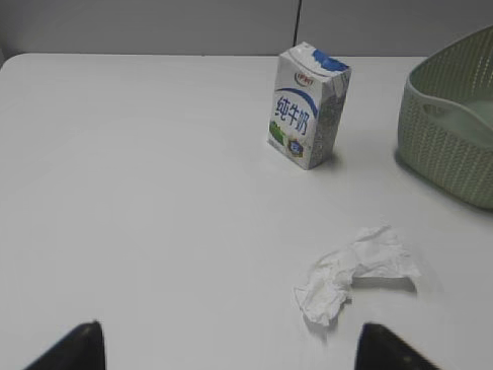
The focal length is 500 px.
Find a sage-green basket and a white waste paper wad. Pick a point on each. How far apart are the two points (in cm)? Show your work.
Sage-green basket: pixel (484, 152), depth ~ 44.1 cm
White waste paper wad: pixel (376, 253), depth ~ 43.0 cm
Gap across the image ~ 13.2 cm
Depth gap = 44.1 - 43.0 = 1.1 cm
Straight-line distance = sqrt(gap across the image**2 + depth gap**2) = sqrt(13.2**2 + 1.1**2) = 13.2 cm
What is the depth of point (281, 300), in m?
0.420
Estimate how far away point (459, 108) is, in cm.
43.5
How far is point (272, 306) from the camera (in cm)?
41.6
